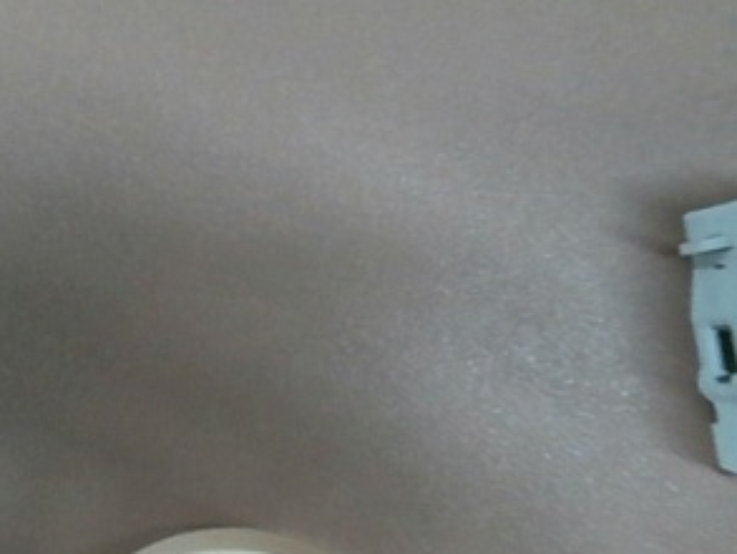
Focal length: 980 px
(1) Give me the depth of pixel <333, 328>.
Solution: Approximately 155 mm.
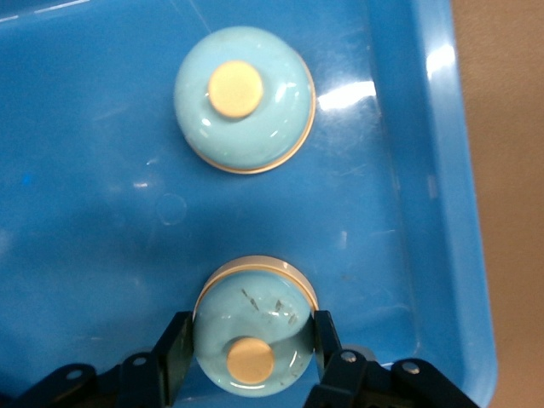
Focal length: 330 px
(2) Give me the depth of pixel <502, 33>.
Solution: Approximately 157 mm.
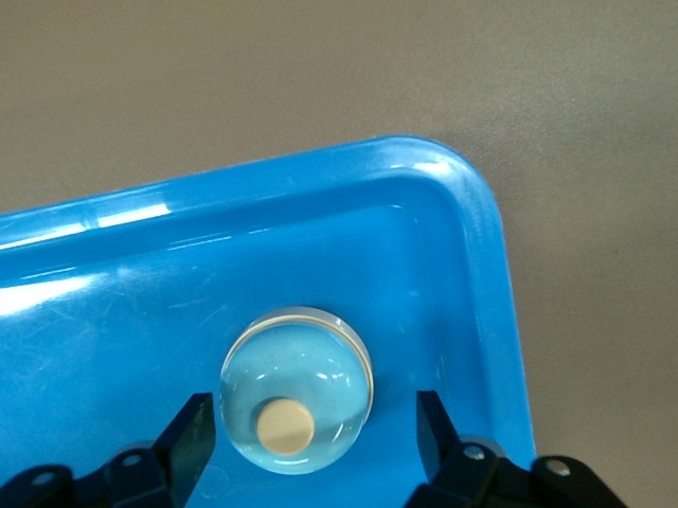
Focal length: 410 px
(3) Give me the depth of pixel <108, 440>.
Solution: Approximately 185 mm.
